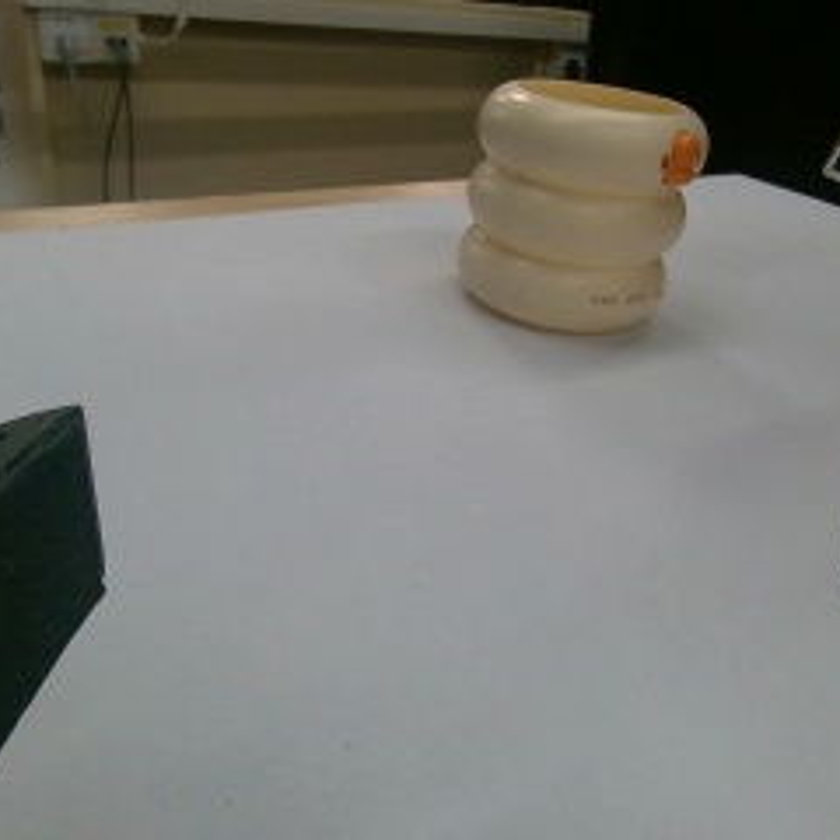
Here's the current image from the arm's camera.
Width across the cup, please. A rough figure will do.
95 millimetres.

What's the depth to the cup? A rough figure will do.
325 millimetres.

